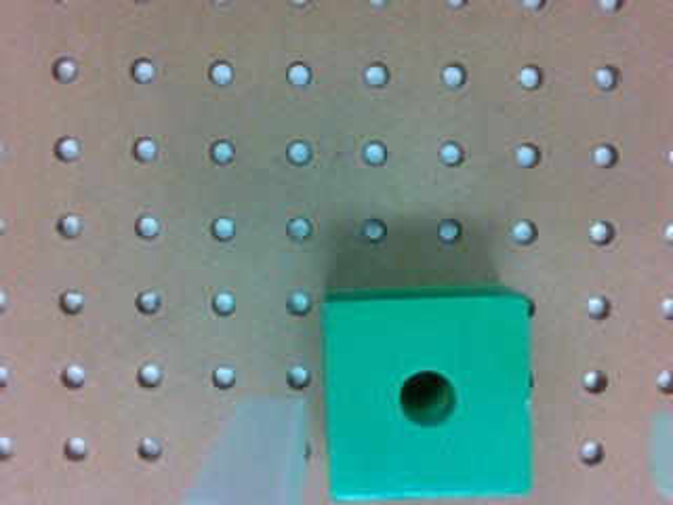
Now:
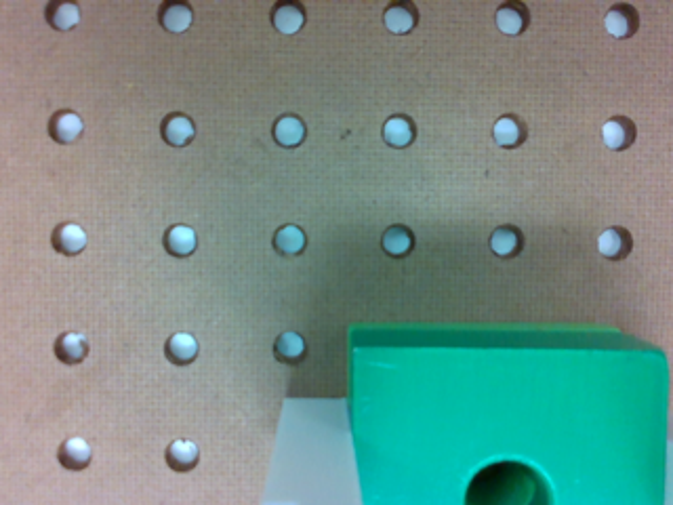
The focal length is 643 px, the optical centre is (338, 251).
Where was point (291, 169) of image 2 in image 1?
[300, 180]
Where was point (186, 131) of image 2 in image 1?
[227, 153]
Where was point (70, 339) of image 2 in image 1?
[147, 297]
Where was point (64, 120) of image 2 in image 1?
[143, 145]
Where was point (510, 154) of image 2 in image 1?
[452, 170]
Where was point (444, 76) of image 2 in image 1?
[407, 116]
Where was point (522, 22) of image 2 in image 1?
[461, 78]
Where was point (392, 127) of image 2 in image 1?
[370, 151]
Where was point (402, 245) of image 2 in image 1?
[377, 233]
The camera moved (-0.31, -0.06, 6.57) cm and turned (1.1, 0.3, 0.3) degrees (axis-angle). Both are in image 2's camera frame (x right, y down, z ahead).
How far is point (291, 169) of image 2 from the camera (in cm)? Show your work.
Match in image 1: (300, 180)
Lens distortion: small
With the camera's turn undone = (300, 180) rotated by (-1.1, -0.3, -0.3) degrees = (296, 193)
Shift in y = 193 - 169 = 24 px
Pixels from centre = 193 - 251 = -58 px
Depth = (focal length * move down - pixels from centre * move ahead) / shift = (643 * (-0.06) - (-58) * 6.57) / 24 = (-38.58 - (-381.06)) / 24 = 342.48 / 24 = 14.3 cm
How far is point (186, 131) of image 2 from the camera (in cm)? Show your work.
Match in image 1: (227, 153)
Lens distortion: small
With the camera's turn undone = (227, 153) rotated by (-1.1, -0.3, -0.3) degrees = (223, 166)
Shift in x = 223 - 186 = 37 px
Pixels from centre = 223 - 338 = -115 px
Depth = (focal length * move right - pixels from centre * move ahead) / shift = (643 * (-0.31) - (-115) * 6.57) / 37 = (-199.33 - (-755.55)) / 37 = 556.22 / 37 = 15.0 cm
